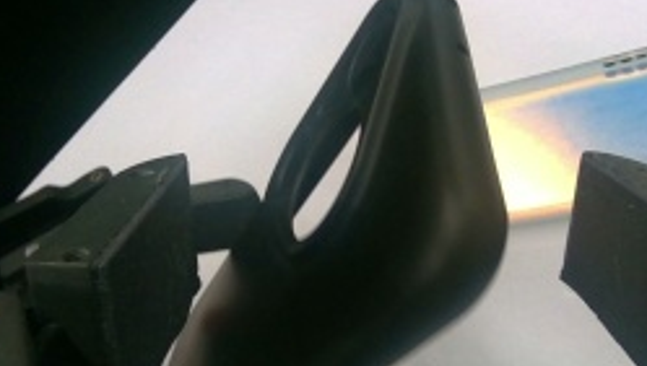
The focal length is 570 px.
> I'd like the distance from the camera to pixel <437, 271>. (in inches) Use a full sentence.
Pixel <437, 271> appears at a camera distance of 2.7 inches.
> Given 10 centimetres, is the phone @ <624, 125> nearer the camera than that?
no
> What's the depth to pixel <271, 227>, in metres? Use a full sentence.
From the viewpoint of this photo, pixel <271, 227> is 0.132 metres away.
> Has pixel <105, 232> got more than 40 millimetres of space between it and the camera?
yes
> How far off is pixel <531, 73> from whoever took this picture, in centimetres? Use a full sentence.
From the viewpoint of this photo, pixel <531, 73> is 27.6 centimetres away.
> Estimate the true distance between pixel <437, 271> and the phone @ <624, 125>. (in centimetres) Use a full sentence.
In the real scene, pixel <437, 271> and the phone @ <624, 125> are separated by 20.6 centimetres, point to point.
